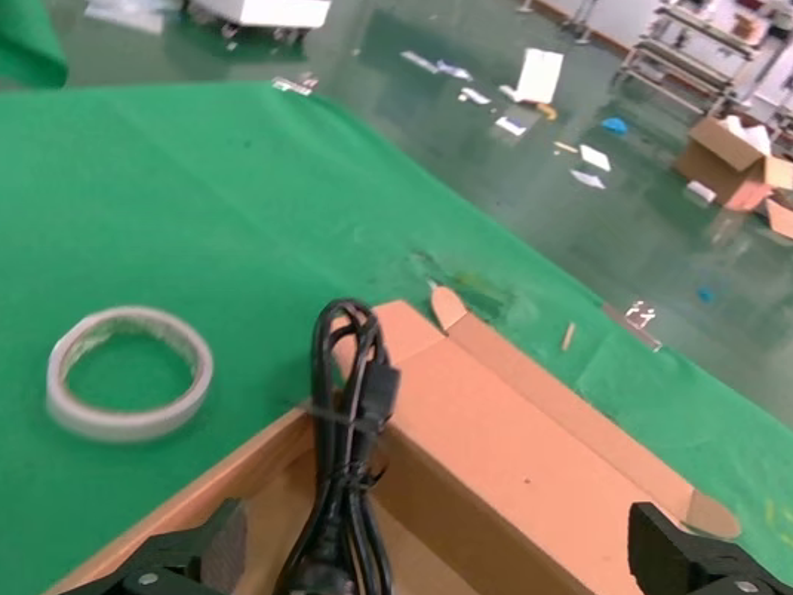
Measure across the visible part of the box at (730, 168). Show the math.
True span: about 59.3 cm
Opposite edges: (689, 144), (771, 192)
Span in pixels = sqrt((771 - 689)^2 + (192 - 144)^2) = 95 px
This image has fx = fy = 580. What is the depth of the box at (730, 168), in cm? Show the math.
Distance from the camera = focal length * true span / span in pixels = 580 * 59.3 / 95 = 362.0 cm
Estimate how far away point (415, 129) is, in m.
2.944
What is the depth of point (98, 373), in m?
0.343
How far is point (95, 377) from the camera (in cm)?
34.0
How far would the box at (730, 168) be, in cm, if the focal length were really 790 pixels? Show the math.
Distance from the camera = focal length * true span / span in pixels = 790 * 59.3 / 95 = 493.1 cm
